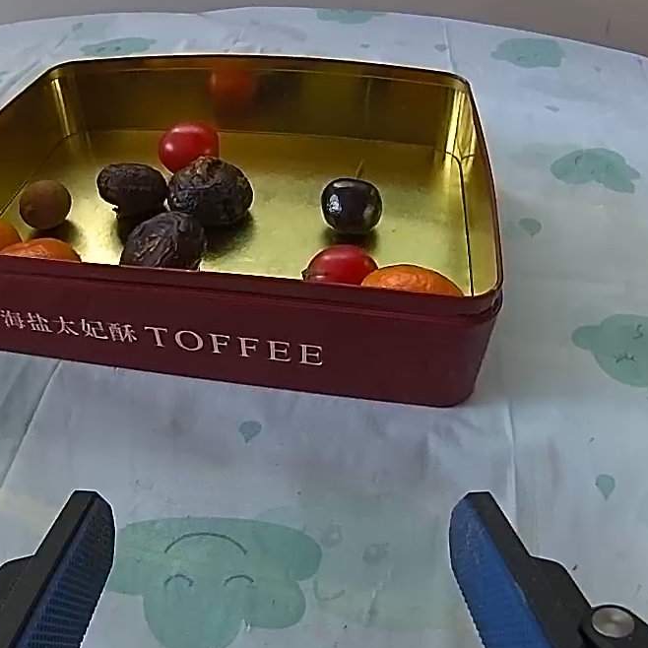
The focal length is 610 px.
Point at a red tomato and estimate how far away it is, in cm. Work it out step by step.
Position in the image: (187, 146)
Endpoints: (158, 155), (215, 131)
Size in the image = √((215 − 158)² + (155 − 131)²) = 62 px
True size ≈ 3.1 cm
Distance = focal length × true size ÷ size in the image = 610 × 3.1 ÷ 62 = 30.5 cm
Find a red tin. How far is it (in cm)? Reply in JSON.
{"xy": [226, 347], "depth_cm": 20.4}
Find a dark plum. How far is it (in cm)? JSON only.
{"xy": [350, 206], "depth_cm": 26.0}
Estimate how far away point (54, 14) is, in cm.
64.1
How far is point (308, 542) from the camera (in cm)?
17.7
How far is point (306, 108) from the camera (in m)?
0.32
